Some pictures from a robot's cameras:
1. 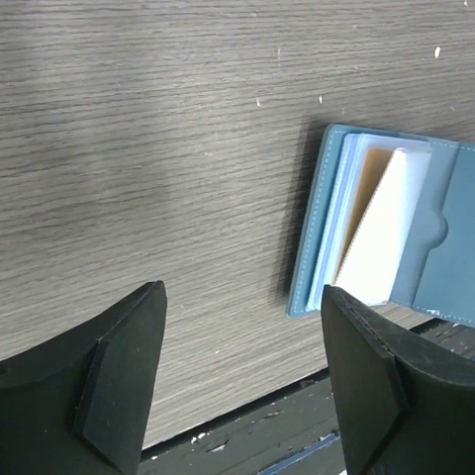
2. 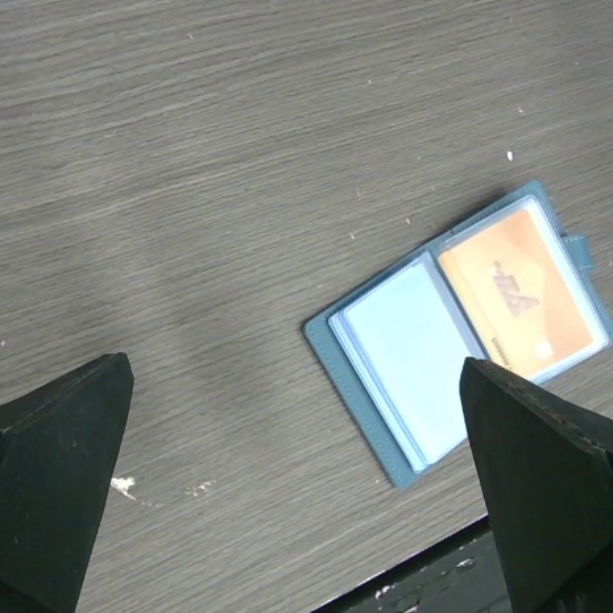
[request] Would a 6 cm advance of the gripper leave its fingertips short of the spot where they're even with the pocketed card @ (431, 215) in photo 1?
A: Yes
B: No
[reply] A
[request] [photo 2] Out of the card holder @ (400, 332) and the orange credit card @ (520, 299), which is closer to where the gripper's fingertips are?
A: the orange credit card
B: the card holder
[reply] B
